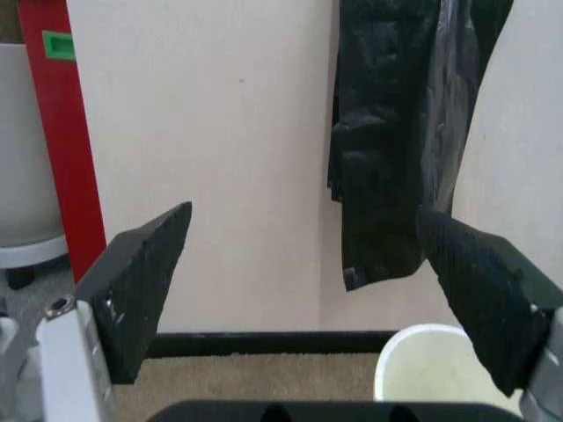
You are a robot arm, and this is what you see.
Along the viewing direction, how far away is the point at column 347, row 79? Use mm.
Around 449 mm
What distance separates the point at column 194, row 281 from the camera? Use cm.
Around 63.8 cm
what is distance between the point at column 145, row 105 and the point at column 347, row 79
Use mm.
Around 350 mm
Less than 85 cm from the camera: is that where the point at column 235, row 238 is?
Yes
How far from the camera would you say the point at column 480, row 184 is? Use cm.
Around 61.5 cm
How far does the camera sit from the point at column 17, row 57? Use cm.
Around 64.7 cm
